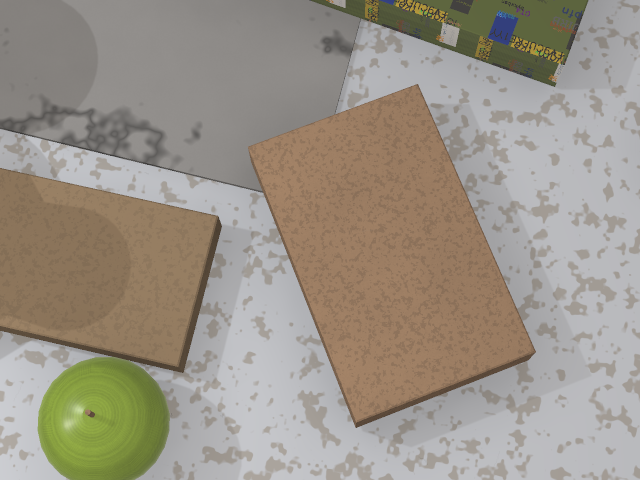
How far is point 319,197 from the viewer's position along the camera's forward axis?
599 mm

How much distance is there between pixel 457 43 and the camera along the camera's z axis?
63.5 cm

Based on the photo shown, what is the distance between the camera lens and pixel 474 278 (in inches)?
23.09

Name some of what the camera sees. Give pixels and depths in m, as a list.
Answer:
- box [389, 255]: 0.590 m

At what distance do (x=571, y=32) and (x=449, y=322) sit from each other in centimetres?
16.5

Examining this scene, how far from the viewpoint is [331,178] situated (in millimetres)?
601

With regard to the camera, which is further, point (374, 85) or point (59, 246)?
point (374, 85)

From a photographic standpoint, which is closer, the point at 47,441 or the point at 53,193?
the point at 47,441

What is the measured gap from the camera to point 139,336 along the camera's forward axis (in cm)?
59.0

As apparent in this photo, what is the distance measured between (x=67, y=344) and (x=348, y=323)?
0.14 m

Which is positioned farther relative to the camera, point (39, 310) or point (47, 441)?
point (39, 310)

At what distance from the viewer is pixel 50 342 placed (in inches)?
24.07

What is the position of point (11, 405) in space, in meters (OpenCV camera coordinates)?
(-0.155, 0.083, 0.603)

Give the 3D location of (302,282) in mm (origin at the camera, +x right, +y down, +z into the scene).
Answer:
(-9, 21, 588)

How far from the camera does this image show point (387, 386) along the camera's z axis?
0.57 m

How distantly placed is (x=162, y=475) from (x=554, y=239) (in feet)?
0.77

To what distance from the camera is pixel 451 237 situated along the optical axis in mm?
592

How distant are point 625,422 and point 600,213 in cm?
10.9
